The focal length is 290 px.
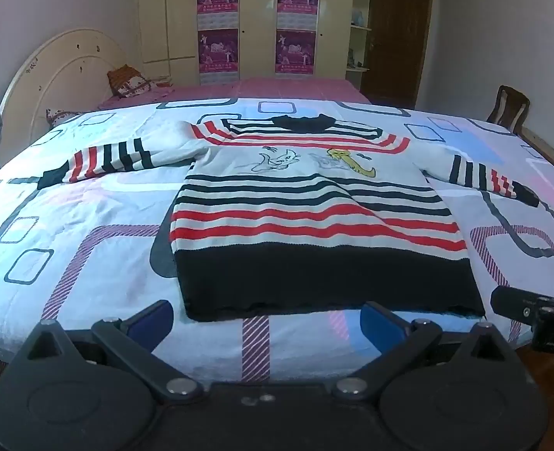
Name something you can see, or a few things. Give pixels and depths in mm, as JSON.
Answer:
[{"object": "small striped sweater", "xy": [305, 212], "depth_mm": 387}, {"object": "patterned bed sheet", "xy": [92, 219], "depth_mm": 359}, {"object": "pillow", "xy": [131, 82], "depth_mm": 1777}, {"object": "pink bed", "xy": [275, 88], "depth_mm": 1835}]

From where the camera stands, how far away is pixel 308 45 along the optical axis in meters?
2.385

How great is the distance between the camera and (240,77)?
99.78 inches

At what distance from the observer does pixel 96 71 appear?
1.448 metres

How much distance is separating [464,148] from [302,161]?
501mm

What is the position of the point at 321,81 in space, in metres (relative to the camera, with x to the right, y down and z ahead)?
(0.361, -1.143, 2.079)

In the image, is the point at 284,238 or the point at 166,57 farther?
the point at 166,57

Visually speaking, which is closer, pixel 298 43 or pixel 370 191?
pixel 370 191

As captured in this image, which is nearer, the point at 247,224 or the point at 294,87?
the point at 247,224

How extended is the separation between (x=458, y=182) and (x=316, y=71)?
8.266 ft

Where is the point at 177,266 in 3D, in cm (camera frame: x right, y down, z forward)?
(-10.7, 4.3, 29.6)

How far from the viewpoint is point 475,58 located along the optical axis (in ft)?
6.536

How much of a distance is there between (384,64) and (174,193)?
340.0cm

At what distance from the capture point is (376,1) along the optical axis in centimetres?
234.1

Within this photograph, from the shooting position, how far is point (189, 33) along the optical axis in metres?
2.180

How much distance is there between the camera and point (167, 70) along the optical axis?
238.3 cm

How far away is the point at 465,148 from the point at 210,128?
67.5 centimetres

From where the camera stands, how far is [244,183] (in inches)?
17.26
